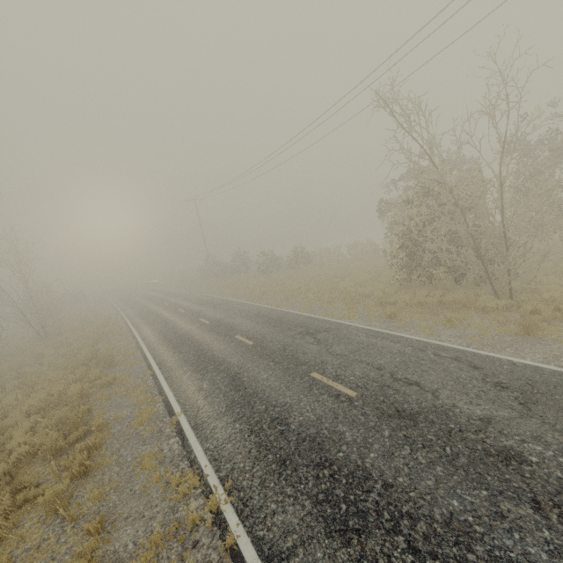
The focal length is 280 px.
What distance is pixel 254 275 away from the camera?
31422 mm

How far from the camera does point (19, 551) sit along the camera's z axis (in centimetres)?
535

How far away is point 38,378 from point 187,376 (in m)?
9.94

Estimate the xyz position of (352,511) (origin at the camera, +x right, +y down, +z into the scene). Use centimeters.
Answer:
(109, 354, 434)

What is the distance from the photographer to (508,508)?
3.85m

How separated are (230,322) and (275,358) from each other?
6522mm

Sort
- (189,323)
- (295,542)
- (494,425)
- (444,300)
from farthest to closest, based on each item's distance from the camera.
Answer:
1. (189,323)
2. (444,300)
3. (494,425)
4. (295,542)

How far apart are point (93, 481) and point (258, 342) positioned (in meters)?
6.66

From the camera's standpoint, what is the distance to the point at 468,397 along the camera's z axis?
6.06 metres

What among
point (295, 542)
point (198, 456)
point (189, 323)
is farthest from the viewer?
point (189, 323)

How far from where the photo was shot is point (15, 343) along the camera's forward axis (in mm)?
26047

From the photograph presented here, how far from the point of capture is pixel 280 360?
9.84m

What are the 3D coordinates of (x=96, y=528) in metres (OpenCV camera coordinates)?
(-3.44, 4.58, 5.22)

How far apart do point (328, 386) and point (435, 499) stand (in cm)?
359

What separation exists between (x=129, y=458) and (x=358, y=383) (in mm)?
6130

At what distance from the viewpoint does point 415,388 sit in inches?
265

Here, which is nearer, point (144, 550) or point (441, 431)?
point (144, 550)

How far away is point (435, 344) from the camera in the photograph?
8.68 meters

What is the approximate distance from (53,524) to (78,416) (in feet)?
12.4

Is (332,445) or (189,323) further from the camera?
(189,323)

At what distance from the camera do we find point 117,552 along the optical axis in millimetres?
4824
